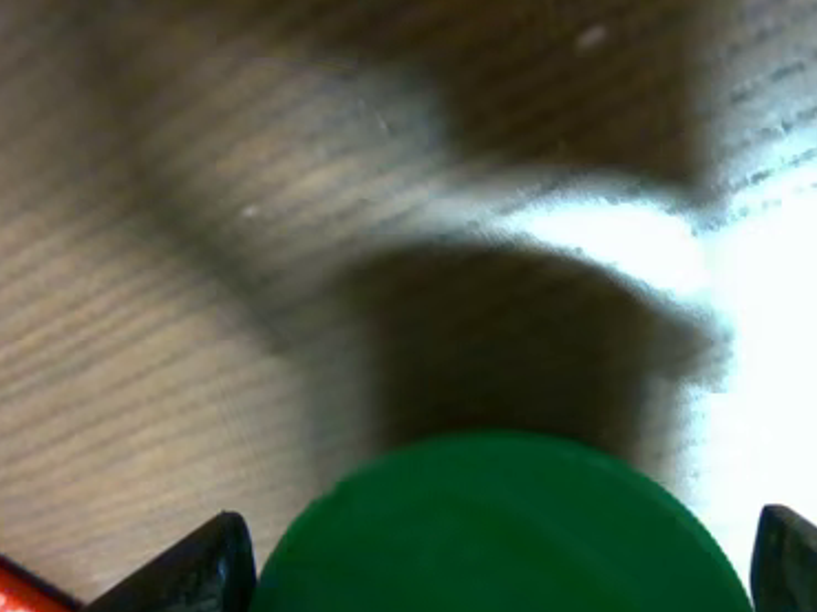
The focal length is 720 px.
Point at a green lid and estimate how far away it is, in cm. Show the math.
Pixel: (495, 579)
Endpoints: (263, 572), (731, 570)
Size in the image = √((731 - 263)² + (572 - 570)²) = 468 px
True size ≈ 5.7 cm
Distance = focal length · true size / size in the image = 720 · 5.7 / 468 = 8.8 cm
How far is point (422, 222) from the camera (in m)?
0.097
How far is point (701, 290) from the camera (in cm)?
10.0
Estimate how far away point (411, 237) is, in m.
0.099
